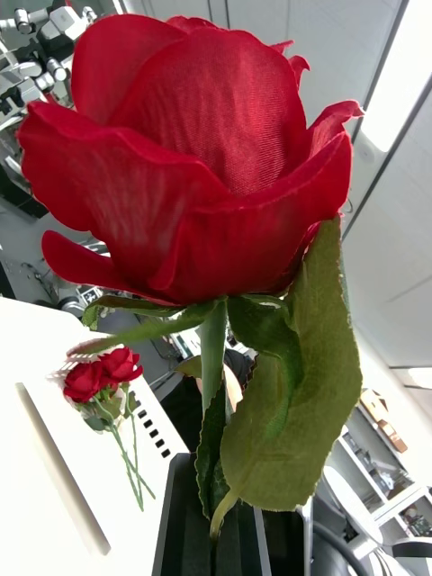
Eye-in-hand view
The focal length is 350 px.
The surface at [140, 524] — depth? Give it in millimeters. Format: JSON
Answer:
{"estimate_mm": 630}
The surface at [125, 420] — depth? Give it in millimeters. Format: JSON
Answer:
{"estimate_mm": 794}
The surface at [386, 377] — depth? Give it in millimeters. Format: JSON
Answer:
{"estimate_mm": 5577}
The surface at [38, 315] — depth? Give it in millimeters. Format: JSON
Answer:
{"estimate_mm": 800}
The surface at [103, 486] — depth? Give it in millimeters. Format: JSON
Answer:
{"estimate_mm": 607}
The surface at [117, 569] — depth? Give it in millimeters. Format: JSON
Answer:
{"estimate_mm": 521}
